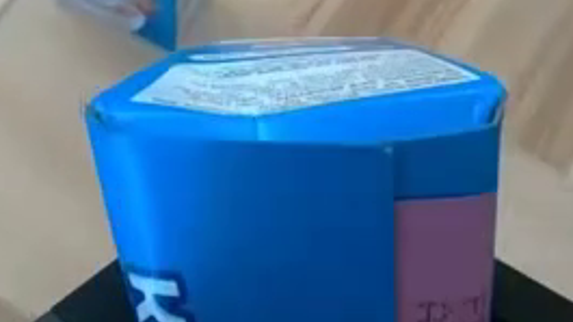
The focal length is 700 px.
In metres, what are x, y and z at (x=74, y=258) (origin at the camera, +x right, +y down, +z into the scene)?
(-0.100, 0.045, 0.324)

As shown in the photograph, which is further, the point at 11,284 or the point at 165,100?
the point at 11,284

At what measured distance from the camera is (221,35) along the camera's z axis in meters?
0.362

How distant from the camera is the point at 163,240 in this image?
0.065 meters

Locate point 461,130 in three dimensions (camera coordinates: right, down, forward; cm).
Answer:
(1.5, -0.3, 6.3)

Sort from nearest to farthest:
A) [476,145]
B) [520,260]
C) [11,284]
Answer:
[476,145] → [11,284] → [520,260]

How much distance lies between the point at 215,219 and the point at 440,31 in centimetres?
39.1

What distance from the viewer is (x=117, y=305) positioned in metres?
0.075

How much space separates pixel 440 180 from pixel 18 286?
0.964 feet

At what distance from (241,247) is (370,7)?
0.383m

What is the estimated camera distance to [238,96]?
2.72 inches

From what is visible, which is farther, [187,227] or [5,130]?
[5,130]

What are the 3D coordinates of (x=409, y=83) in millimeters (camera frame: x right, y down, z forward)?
(12, -8, 70)

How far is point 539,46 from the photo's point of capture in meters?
0.440

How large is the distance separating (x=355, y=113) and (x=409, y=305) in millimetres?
19

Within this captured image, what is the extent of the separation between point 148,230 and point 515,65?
1.327ft

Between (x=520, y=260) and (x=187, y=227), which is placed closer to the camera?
(x=187, y=227)

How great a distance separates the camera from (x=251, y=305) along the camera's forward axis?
2.61 inches

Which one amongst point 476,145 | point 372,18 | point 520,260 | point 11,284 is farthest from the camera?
point 372,18

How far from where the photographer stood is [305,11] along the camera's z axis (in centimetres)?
42.3

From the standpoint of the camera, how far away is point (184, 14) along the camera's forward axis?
32.9cm

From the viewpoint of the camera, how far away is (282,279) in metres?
0.066

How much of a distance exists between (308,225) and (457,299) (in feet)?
0.054
